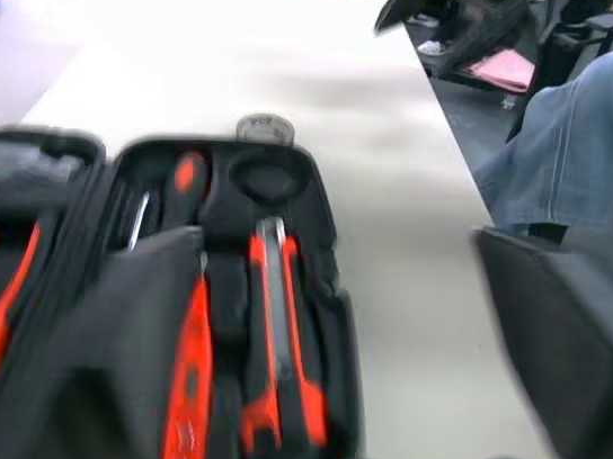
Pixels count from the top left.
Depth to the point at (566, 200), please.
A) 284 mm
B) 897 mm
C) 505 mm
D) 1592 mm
B) 897 mm
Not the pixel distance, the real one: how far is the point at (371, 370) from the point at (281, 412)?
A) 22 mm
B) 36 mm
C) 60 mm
C) 60 mm
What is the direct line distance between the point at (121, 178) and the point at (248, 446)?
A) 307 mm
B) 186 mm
B) 186 mm
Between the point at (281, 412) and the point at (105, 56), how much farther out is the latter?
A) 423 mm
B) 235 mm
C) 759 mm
B) 235 mm
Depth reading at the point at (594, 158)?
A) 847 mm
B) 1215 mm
A) 847 mm
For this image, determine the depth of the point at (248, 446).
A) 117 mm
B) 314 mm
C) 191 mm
C) 191 mm
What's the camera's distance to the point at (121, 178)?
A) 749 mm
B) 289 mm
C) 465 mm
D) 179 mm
B) 289 mm
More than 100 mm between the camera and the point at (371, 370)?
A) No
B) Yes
B) Yes
